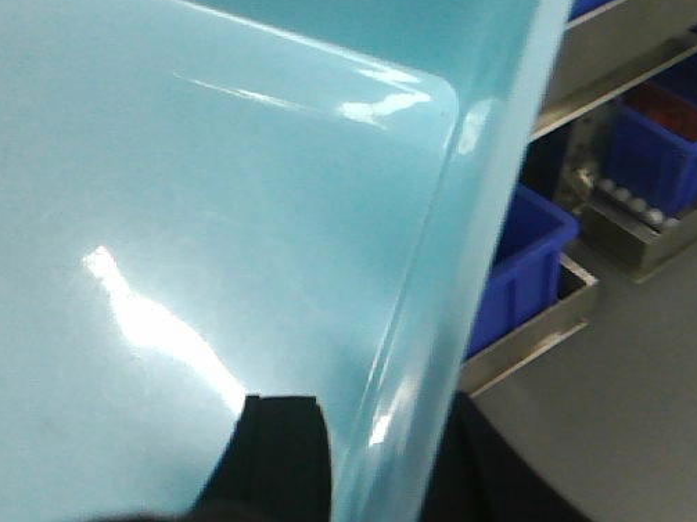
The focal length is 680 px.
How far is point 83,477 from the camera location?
169mm

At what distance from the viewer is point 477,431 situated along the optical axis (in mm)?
97

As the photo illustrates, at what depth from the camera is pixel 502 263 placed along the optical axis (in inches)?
39.93

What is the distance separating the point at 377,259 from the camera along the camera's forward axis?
7.40 inches

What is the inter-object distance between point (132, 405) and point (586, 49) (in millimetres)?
686

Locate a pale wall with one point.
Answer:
[186,195]

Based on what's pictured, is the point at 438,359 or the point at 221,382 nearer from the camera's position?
the point at 438,359

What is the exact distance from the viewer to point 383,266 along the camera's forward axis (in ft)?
0.612

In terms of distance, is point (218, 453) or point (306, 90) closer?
point (218, 453)

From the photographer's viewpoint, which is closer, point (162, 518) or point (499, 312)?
point (162, 518)

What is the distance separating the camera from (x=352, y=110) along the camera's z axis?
0.671 feet

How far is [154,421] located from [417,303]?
0.260 ft

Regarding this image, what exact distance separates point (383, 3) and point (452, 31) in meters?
0.021

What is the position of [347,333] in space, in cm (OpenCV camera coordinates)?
(0.0, 1.9, 18.2)

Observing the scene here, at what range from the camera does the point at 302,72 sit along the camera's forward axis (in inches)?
8.06

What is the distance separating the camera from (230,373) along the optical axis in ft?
0.611

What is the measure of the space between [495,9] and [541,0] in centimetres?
5.6

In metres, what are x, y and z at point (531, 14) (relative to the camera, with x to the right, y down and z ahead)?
(0.032, -0.043, 0.120)
